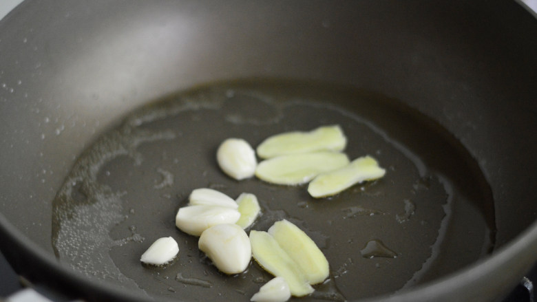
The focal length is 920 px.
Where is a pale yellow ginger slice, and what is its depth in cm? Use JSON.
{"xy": [299, 167], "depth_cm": 40.2}
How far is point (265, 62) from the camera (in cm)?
45.3
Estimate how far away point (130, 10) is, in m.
0.437
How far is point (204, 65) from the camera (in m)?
0.450
